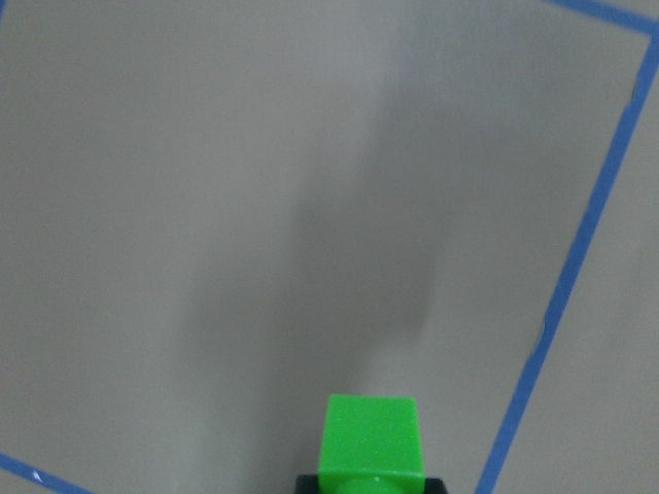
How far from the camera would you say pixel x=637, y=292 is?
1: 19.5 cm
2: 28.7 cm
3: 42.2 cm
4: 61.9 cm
2
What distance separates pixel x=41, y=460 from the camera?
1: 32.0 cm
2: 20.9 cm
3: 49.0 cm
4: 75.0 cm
1
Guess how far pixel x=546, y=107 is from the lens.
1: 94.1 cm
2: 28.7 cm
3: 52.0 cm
2
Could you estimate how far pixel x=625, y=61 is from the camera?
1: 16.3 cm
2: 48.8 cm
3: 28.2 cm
3
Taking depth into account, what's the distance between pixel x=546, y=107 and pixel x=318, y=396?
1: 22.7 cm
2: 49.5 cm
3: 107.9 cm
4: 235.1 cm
1
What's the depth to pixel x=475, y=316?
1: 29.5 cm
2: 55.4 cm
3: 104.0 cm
1
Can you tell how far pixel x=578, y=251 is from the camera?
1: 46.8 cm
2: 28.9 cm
2
